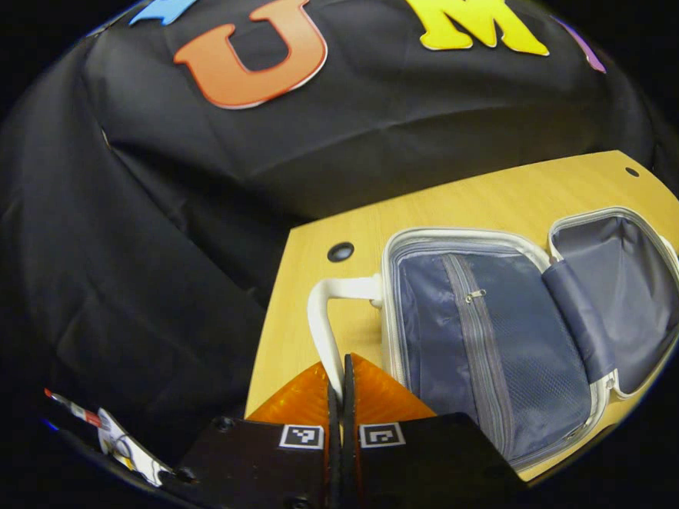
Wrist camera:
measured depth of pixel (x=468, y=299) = 21.1cm
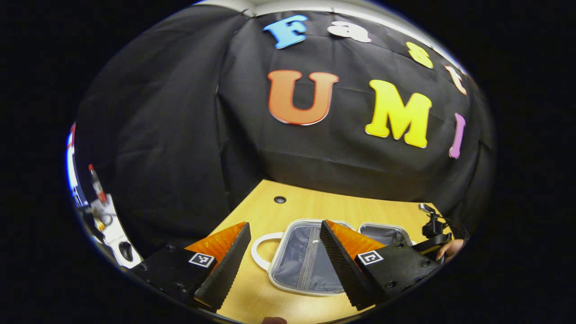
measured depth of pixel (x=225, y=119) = 60.5cm
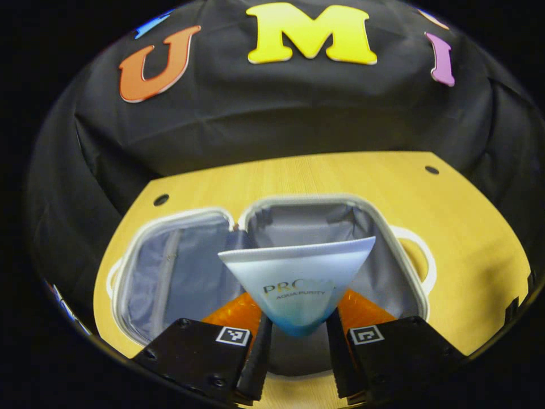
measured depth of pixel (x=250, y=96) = 37.2cm
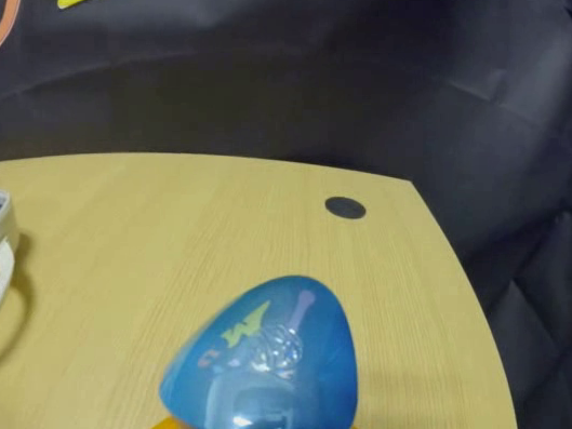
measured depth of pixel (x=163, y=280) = 29.2cm
